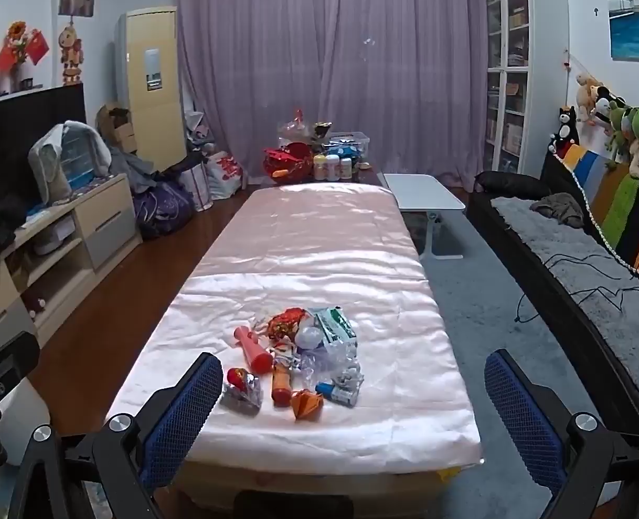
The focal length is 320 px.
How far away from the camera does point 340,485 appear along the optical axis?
42.3 cm

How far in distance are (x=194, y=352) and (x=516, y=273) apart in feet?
4.305

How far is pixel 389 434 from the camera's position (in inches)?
13.84

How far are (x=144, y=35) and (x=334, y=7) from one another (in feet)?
4.742

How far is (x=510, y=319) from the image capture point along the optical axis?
1049 mm

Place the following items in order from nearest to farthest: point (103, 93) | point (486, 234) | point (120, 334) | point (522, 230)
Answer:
1. point (120, 334)
2. point (522, 230)
3. point (486, 234)
4. point (103, 93)

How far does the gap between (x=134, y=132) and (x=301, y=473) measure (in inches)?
93.50

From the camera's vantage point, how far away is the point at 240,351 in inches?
19.90

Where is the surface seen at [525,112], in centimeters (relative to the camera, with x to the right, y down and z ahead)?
(129.2, -96.6, 160.6)

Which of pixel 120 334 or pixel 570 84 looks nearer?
pixel 120 334

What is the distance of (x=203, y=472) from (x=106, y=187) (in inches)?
65.30

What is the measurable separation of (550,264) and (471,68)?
1908 millimetres

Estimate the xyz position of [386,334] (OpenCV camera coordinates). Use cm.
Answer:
(11.0, 12.4, 52.0)

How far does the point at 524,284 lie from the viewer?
1.159m

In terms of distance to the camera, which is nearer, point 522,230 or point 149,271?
point 522,230

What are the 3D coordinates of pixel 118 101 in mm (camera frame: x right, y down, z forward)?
(-1627, -1242, 1975)

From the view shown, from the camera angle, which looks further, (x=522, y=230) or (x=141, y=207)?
(x=141, y=207)

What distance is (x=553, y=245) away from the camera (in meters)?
1.101

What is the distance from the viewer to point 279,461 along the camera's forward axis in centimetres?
33.9

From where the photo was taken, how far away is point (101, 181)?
1.515 metres

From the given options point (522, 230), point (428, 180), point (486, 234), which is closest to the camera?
point (522, 230)

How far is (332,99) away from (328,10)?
0.758 meters

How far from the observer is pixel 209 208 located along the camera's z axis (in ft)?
7.841
